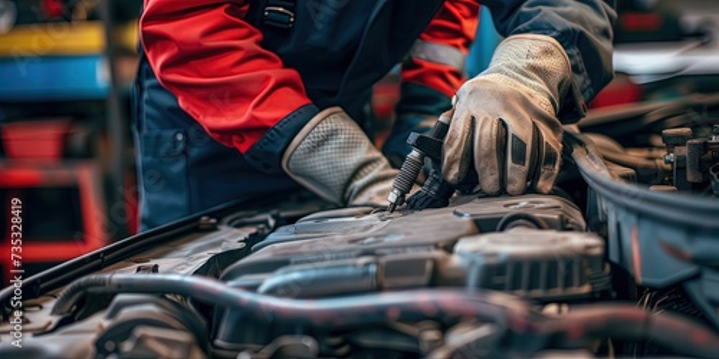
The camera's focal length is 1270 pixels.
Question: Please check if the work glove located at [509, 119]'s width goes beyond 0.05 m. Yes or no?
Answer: yes

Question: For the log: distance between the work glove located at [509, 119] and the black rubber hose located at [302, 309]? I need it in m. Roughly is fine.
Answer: 0.4 m

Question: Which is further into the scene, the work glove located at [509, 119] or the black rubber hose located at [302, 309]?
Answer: the work glove

